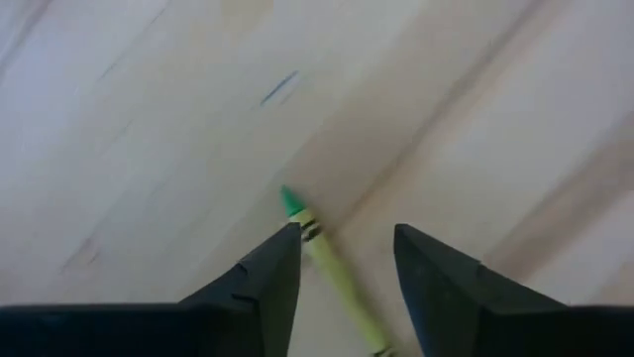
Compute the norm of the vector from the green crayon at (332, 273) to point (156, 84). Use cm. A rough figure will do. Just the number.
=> 11
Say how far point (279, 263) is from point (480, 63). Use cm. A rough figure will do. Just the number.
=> 11
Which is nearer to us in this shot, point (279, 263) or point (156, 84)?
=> point (279, 263)
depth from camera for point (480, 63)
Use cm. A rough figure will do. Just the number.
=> 12
